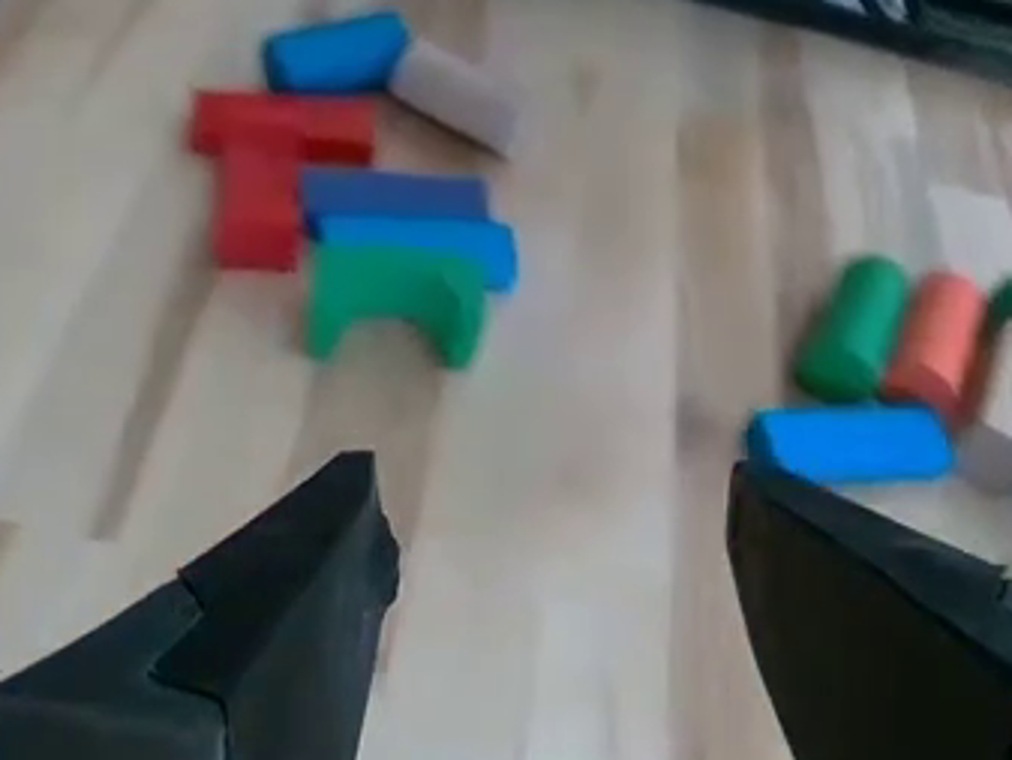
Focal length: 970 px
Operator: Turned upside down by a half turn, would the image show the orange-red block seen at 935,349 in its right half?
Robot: no
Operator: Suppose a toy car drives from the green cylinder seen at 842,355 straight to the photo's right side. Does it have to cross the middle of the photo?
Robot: no
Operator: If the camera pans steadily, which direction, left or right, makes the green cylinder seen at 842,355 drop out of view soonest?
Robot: left
